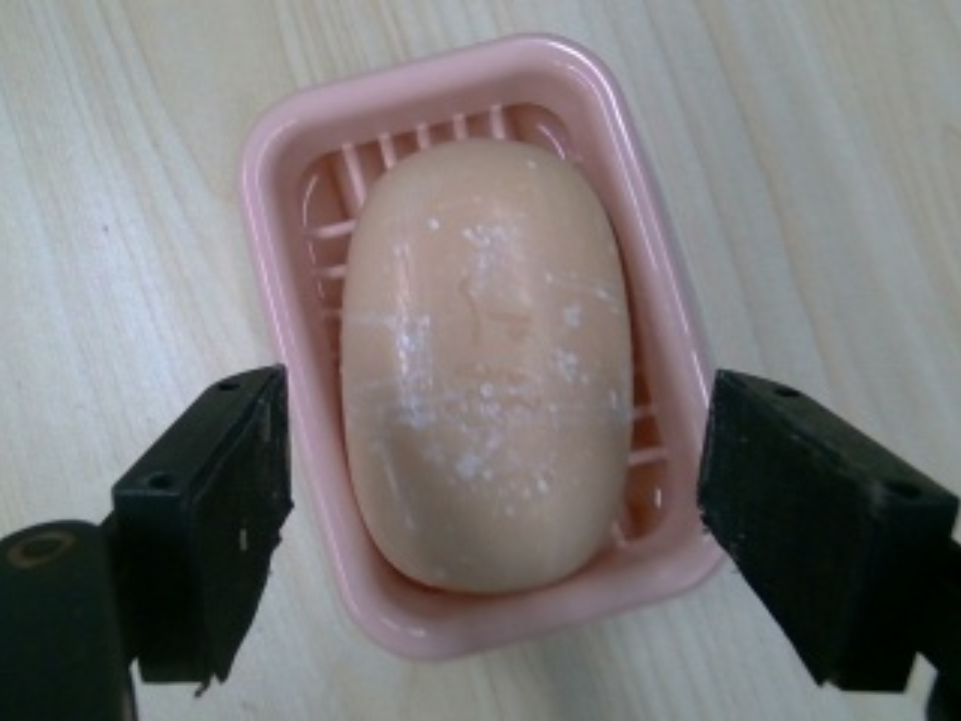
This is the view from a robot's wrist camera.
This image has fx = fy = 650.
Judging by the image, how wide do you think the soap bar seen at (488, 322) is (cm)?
5.4 centimetres
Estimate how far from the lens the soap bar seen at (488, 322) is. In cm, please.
11.9 centimetres
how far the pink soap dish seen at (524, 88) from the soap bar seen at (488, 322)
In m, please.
0.055 metres
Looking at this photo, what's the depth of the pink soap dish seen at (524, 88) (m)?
0.138 metres
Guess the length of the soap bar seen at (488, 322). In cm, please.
8.7 centimetres
